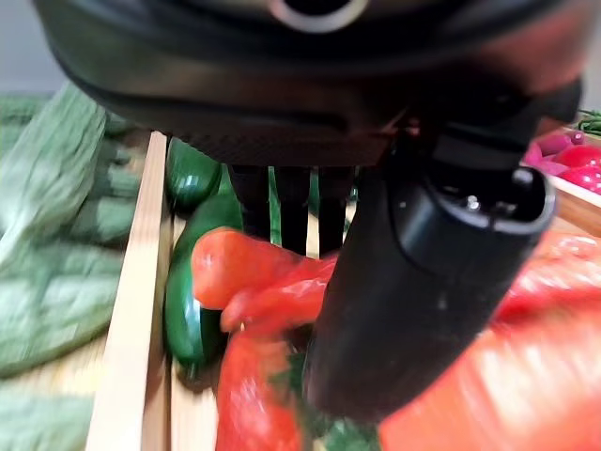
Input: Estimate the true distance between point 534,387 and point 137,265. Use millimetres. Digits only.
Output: 185
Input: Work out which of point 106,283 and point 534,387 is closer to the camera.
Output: point 534,387
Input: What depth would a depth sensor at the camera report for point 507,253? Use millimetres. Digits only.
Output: 49
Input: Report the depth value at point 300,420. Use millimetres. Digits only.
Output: 102
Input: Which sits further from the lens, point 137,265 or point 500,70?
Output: point 137,265
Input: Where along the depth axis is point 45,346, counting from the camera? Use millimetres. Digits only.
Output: 135
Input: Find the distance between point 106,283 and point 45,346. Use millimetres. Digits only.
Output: 37
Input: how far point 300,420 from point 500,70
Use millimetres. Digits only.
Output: 113
